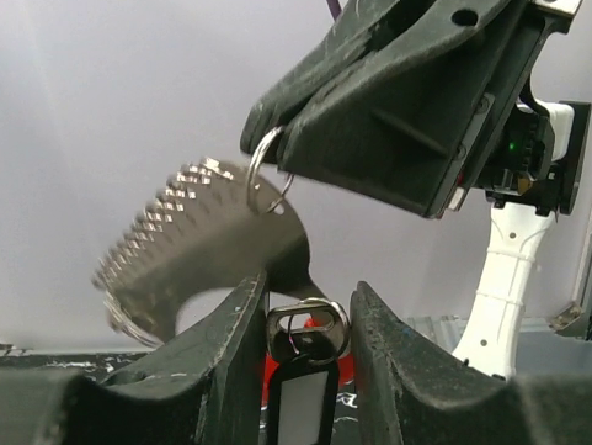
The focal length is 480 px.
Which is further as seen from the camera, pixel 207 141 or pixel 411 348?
pixel 207 141

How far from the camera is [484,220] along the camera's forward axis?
0.727m

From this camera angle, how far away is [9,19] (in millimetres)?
640

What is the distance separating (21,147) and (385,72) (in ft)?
2.413

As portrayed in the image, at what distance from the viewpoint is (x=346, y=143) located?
0.129 m

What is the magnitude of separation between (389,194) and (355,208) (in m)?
0.578

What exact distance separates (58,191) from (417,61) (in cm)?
73.4

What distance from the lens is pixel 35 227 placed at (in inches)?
31.00

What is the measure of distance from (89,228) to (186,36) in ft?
1.132

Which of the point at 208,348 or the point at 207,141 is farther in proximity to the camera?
the point at 207,141

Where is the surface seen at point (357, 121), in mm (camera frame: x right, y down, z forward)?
(17, -27, 130)

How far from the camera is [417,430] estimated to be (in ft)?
0.102

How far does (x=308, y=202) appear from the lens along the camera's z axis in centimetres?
73.2

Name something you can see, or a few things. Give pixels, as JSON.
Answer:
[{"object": "small dark-and-silver key", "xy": [308, 324]}, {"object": "thin metal ring", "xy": [265, 173]}]

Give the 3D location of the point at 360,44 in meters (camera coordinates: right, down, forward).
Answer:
(0.019, -0.052, 0.142)

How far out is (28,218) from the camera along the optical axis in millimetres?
781

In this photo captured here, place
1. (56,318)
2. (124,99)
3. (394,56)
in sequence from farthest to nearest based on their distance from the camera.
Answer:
(56,318), (124,99), (394,56)

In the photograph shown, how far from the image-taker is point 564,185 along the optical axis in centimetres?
48.6
